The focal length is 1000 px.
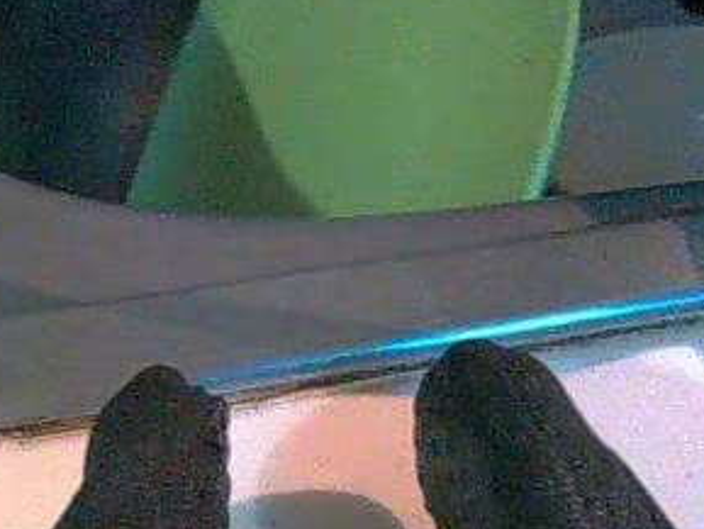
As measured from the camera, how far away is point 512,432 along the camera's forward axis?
8.1 cm

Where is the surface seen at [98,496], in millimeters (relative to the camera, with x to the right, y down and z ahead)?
(-20, 18, 75)

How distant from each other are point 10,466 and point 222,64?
0.190m

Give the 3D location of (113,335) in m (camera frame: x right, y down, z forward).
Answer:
(-0.035, 0.010, 0.141)

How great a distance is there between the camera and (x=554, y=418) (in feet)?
0.268

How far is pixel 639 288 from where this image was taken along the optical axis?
0.147 metres

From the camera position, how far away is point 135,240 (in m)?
0.158

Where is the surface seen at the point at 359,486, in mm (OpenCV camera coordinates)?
(1, 29, 124)

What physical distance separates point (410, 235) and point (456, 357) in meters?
0.058

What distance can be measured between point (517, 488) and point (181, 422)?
31 millimetres

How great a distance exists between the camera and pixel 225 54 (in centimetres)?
29.4

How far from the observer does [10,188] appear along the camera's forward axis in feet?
0.558

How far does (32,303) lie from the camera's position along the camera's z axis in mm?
146

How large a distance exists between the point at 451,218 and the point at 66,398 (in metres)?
0.066

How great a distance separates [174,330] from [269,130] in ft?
0.458

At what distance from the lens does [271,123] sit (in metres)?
0.274

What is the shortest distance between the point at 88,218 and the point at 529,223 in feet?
0.236

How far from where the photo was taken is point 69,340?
14.0 cm
